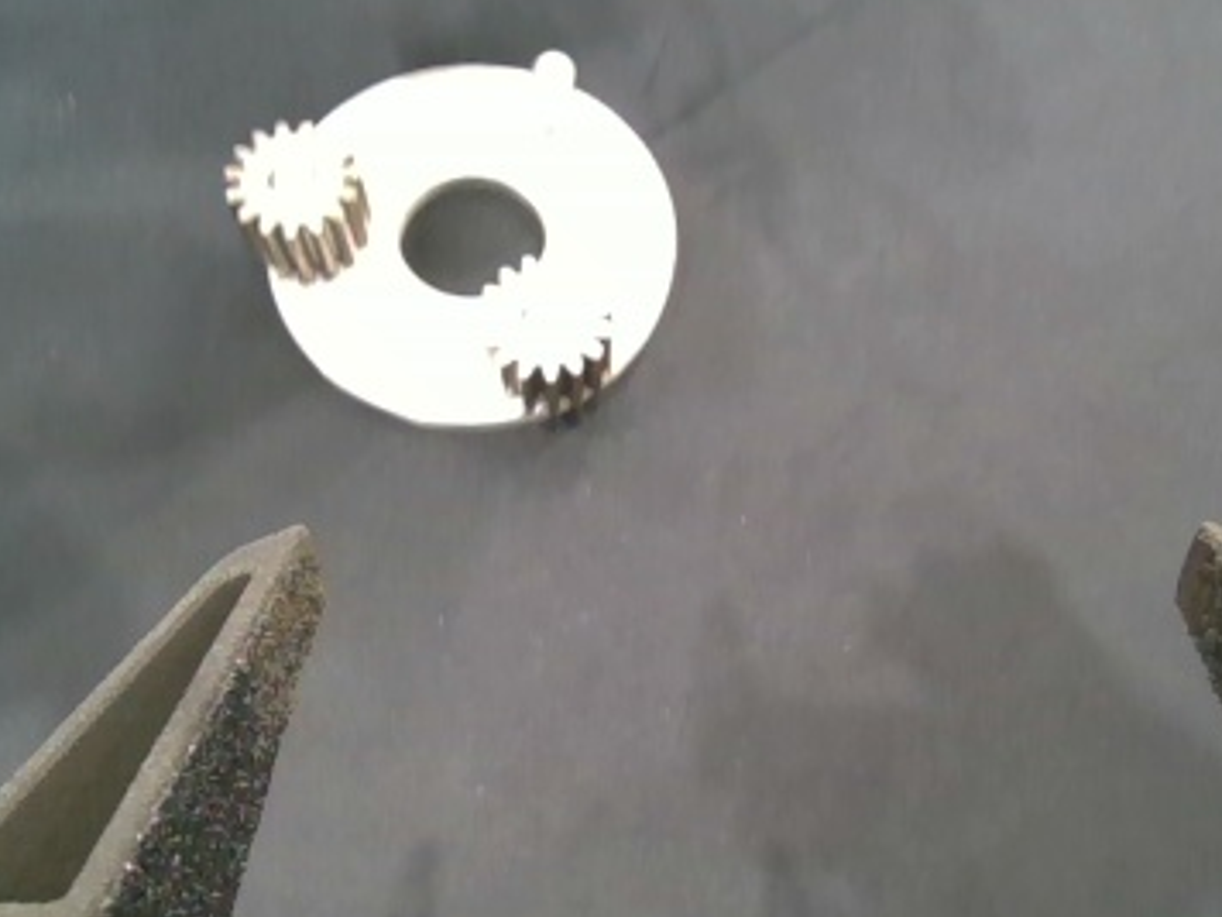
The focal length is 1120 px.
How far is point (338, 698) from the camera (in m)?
0.341
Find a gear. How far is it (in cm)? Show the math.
Pixel: (300, 204)
Opposite edges: (247, 237), (356, 164)
Span in the image = √((356 − 247)² + (237 − 164)²) = 131 px
Actual span ≈ 4.2 cm
Depth = focal length × actual span / span in the image = 1120 × 4.2 / 131 = 35.9 cm
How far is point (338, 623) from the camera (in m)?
0.347
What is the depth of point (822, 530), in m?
0.364
